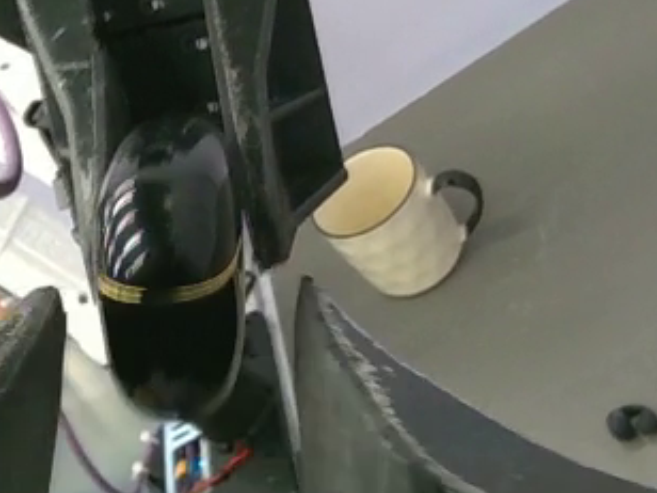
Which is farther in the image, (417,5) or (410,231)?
(417,5)

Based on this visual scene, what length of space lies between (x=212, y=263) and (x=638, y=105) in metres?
0.60

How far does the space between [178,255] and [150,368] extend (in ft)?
0.06

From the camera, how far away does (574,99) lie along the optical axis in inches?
27.61

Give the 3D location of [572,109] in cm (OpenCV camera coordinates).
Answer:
(19.2, -11.0, 69.4)

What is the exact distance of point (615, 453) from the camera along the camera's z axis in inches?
20.13

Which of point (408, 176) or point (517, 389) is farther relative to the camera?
point (408, 176)

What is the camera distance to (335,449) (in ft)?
0.36

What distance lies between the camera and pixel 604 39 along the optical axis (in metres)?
0.72

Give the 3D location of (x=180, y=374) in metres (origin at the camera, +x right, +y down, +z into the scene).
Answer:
(-0.022, 0.019, 0.126)

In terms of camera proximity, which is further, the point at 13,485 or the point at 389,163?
the point at 389,163

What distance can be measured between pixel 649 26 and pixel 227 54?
62.0cm

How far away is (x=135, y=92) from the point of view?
211 millimetres

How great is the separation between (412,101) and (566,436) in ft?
1.43

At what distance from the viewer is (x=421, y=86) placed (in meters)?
0.86

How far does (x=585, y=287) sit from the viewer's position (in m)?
0.59

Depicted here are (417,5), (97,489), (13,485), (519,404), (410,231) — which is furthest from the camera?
(417,5)

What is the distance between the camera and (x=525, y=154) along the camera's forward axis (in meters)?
0.69

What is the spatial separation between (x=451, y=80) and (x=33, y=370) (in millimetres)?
731

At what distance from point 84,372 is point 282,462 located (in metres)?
0.30

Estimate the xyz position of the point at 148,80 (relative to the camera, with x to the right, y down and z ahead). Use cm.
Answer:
(-4.7, -4.3, 21.0)

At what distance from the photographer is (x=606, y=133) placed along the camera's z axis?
2.169ft

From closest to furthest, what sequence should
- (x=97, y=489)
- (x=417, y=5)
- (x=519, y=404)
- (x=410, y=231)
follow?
(x=519, y=404), (x=410, y=231), (x=97, y=489), (x=417, y=5)
